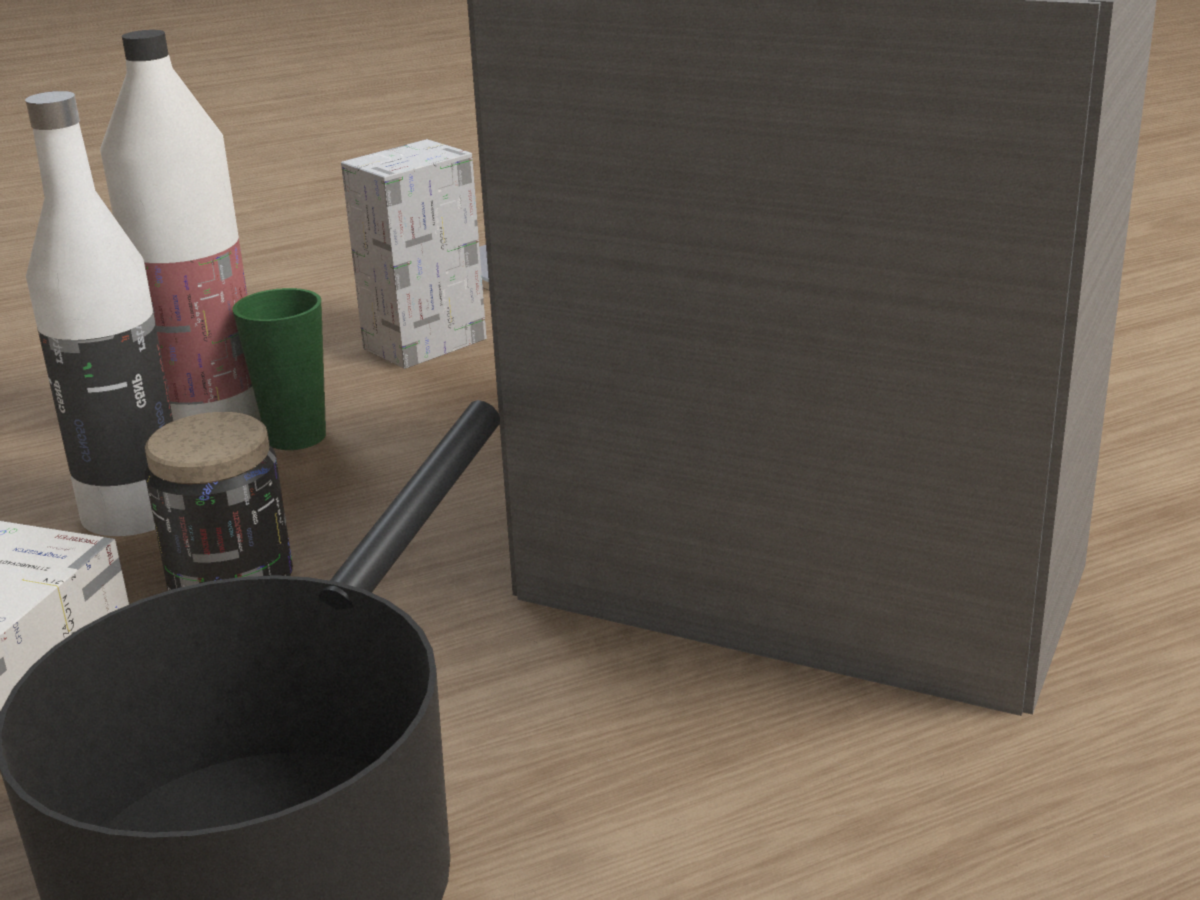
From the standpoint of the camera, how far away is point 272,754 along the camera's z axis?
2.752 feet

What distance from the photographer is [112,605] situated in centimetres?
95.6

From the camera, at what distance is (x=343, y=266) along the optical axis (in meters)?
1.54

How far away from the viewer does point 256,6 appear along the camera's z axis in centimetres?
280.0

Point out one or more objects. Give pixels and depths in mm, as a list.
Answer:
- bottle [94,330]: 1000 mm
- pot [245,734]: 831 mm

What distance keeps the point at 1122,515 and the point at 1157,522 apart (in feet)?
0.08

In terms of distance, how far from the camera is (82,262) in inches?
38.76

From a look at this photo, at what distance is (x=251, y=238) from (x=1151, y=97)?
1183 mm

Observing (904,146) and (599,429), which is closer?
(904,146)

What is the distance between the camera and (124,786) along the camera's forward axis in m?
0.80

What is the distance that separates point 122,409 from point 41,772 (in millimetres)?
352

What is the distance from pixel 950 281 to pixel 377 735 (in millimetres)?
382

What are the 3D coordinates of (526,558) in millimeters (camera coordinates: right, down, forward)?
(-46, 68, 958)

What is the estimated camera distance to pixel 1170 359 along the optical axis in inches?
49.81

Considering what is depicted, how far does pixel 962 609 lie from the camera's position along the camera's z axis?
83.6cm

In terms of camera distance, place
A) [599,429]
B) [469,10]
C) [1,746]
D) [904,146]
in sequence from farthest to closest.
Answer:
1. [599,429]
2. [469,10]
3. [904,146]
4. [1,746]

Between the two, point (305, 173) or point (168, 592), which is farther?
point (305, 173)

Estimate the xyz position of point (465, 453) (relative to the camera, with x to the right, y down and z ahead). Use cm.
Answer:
(-7.7, 0.2, 87.4)
